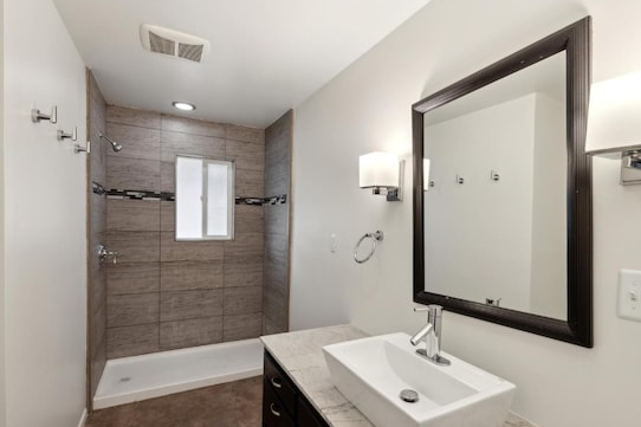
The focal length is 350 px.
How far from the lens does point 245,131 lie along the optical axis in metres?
3.78

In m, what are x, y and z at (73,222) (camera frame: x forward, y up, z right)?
(2.09, -0.06, -1.42)

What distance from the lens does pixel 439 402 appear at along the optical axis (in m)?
1.15

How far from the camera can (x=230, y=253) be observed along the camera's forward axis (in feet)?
12.2

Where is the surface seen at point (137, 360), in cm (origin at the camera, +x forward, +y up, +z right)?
(331, -137, -170)

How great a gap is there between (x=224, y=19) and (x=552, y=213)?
5.62 ft

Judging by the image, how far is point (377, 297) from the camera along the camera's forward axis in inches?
72.4

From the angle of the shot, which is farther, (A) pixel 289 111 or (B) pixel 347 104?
(A) pixel 289 111

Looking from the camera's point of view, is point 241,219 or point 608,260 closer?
point 608,260

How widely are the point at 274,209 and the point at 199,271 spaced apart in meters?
1.01

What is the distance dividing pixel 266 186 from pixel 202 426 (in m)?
2.25

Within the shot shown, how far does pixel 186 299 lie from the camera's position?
3.55 metres

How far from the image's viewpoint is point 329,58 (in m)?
2.13

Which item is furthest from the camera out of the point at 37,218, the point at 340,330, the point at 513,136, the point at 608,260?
the point at 340,330

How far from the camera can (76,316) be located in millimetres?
2136

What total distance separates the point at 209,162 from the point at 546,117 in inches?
128

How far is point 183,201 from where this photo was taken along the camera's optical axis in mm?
3605

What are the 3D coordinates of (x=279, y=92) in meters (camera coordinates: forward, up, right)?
(2.73, 0.94, -0.31)

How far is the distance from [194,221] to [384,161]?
2.60 m

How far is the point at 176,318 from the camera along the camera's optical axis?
11.6 ft

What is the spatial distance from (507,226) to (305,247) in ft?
5.91

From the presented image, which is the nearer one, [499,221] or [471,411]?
[471,411]

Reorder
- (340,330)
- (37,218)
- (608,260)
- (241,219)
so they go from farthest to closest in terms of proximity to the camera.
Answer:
(241,219) → (340,330) → (37,218) → (608,260)
